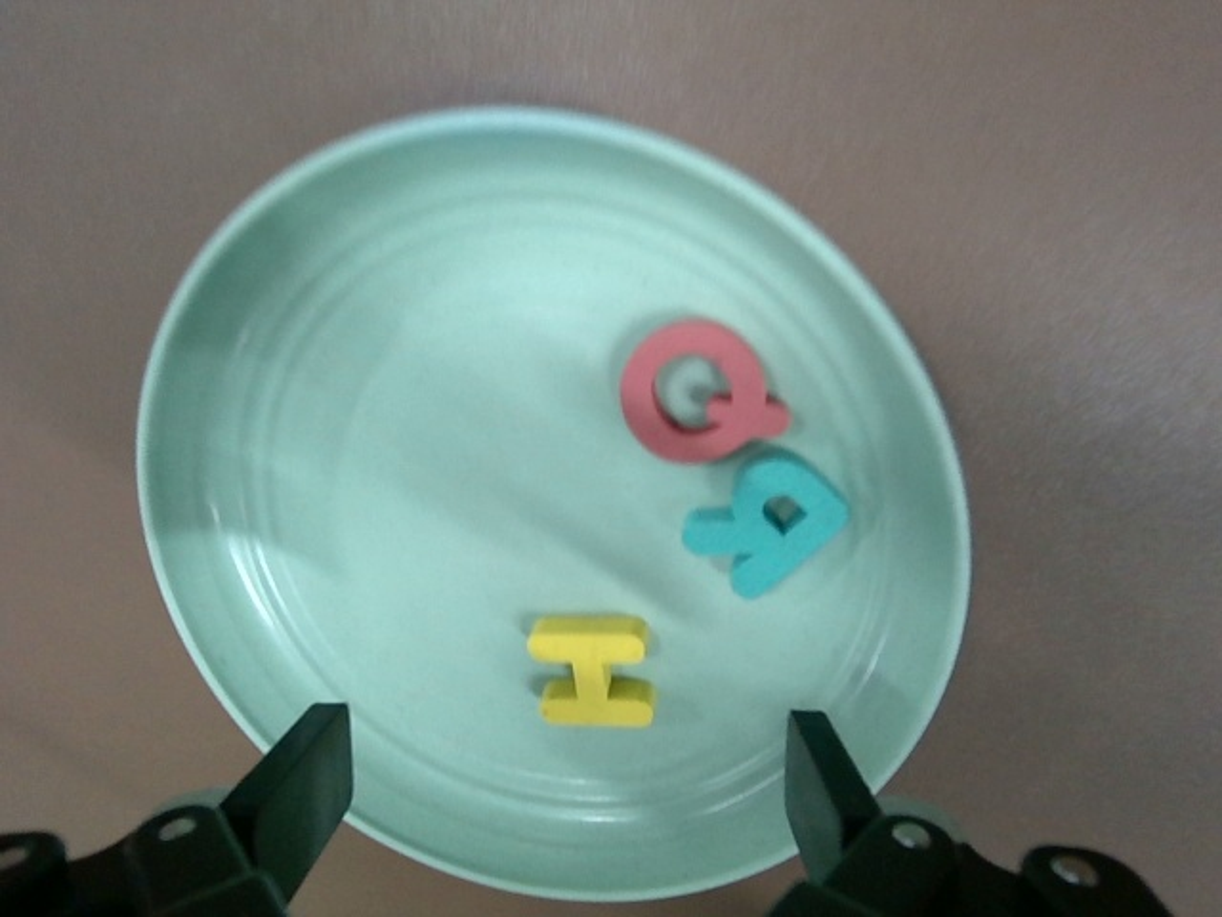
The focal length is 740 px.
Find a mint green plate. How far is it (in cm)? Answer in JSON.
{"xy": [396, 469], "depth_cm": 19.6}
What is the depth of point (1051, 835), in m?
0.204
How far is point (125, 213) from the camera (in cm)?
19.0
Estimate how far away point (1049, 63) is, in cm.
14.4
